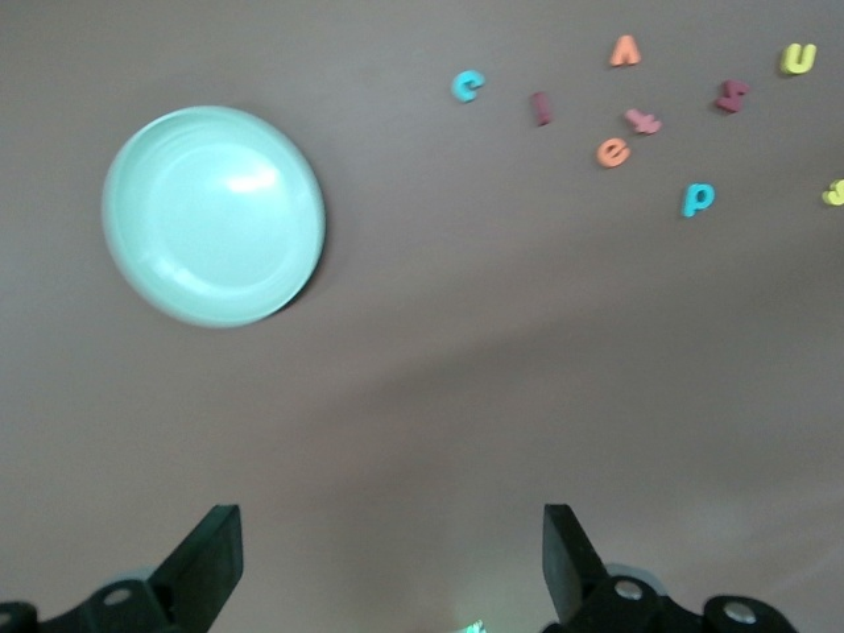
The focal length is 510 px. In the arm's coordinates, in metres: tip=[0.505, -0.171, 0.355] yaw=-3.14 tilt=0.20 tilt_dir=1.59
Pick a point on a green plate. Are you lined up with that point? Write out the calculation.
Green plate: pixel (212, 215)
Going straight down, the gripper lands at: (413, 281)
Error right in the image: about -0.191 m
Error up in the image: about 0.069 m
Image right, in the arm's axes = (cos(yaw), sin(yaw)) = (cos(-3.14), sin(-3.14)) = (-1.000, -0.002)
Image up, in the arm's axes = (-sin(yaw), cos(yaw)) = (0.002, -1.000)
Move = error right * image right + error up * image up = -0.191 * (-1.000, -0.002) + 0.069 * (0.002, -1.000) = (0.191, -0.069) m
New position = tip + move = (0.505, -0.171) + (0.191, -0.069) = (0.696, -0.240) m
Length of the move = sqrt(0.191^2 + (-0.069)^2) = 0.203 m
Lined up (within 0.02 m)? 0.203 >= 0.02, so no
